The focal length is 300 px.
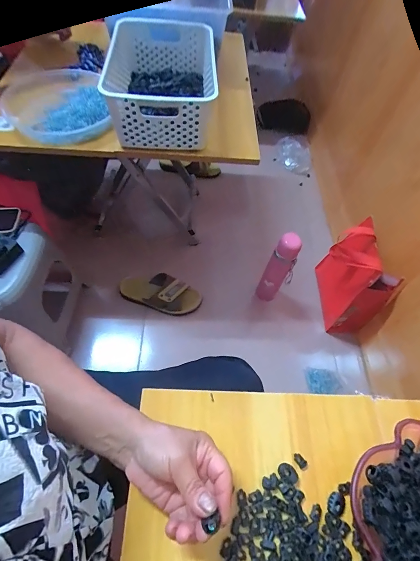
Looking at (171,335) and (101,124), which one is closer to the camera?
(101,124)

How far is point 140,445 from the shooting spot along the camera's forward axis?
11.73 inches

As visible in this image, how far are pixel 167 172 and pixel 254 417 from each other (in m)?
1.11

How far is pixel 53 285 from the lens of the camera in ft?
3.05

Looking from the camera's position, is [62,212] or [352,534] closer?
[352,534]

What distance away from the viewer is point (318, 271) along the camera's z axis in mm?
1062

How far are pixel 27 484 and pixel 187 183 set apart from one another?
1.14 meters

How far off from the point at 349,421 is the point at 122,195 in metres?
0.90

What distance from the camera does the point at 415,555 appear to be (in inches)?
10.99

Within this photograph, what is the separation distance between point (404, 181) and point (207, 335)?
69.2 centimetres

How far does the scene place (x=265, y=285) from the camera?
954mm

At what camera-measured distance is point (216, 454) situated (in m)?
0.31

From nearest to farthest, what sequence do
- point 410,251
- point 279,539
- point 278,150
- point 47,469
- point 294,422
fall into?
point 47,469 < point 279,539 < point 294,422 < point 410,251 < point 278,150

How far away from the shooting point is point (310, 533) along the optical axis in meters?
0.31

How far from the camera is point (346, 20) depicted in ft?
3.28

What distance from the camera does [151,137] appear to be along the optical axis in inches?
22.16

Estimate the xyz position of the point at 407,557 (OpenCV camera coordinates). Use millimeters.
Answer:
(183, 256, 279)

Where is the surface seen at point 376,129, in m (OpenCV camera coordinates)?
(0.489, -0.445, 0.887)

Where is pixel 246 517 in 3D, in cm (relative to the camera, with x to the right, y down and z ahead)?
(3.8, 24.7, 31.4)

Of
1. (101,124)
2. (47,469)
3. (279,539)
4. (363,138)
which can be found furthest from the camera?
(363,138)

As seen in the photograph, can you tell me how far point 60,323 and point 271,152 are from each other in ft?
3.53

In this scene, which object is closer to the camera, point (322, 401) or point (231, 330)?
point (322, 401)

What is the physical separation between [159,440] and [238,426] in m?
0.11
